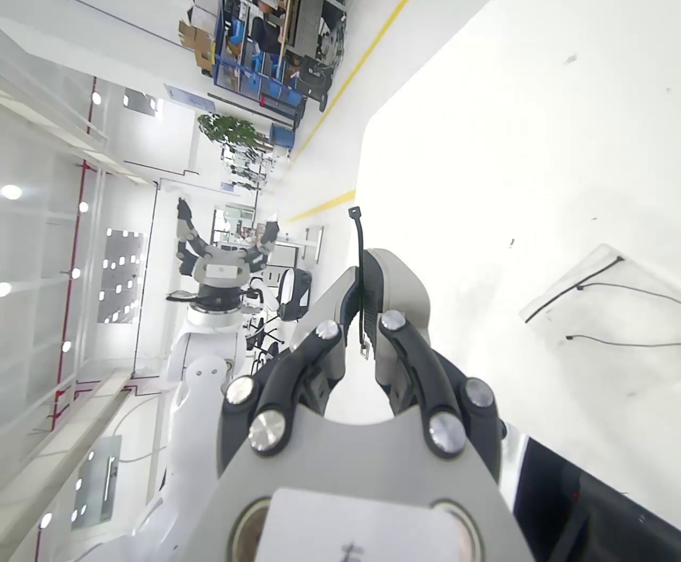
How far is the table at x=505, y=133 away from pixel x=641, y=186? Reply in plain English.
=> The segment joining the table at x=505, y=133 and pixel x=641, y=186 has a length of 6.5 inches.
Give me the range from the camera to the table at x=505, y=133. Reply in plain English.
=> The z-distance from the camera to the table at x=505, y=133 is 12.5 inches.
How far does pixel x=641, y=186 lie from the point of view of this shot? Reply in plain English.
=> The z-distance from the camera to pixel x=641, y=186 is 8.0 inches.
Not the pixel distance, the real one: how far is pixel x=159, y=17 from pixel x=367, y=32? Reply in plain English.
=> The segment joining pixel x=159, y=17 and pixel x=367, y=32 has a length of 131.1 inches.
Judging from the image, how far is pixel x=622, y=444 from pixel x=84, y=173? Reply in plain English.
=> The estimated distance from pixel x=84, y=173 to pixel x=622, y=444 is 311.0 inches.
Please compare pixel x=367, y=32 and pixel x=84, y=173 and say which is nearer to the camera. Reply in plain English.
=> When pixel x=367, y=32 and pixel x=84, y=173 are compared by distance to the camera, the closer is pixel x=367, y=32.
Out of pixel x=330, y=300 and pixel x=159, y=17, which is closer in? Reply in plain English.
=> Of pixel x=330, y=300 and pixel x=159, y=17, the one in front from the camera's view is pixel x=330, y=300.
